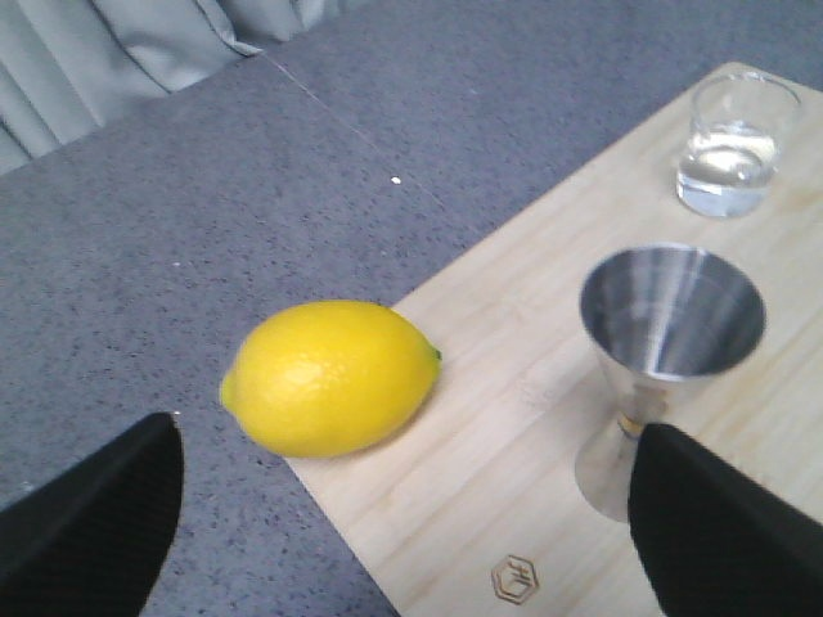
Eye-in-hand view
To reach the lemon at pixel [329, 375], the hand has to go left.
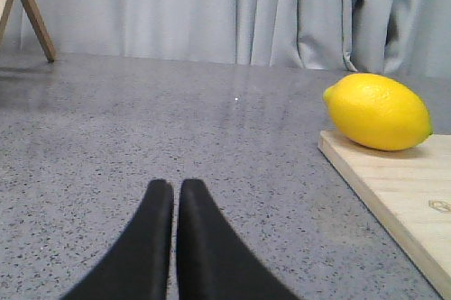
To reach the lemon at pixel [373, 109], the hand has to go right.
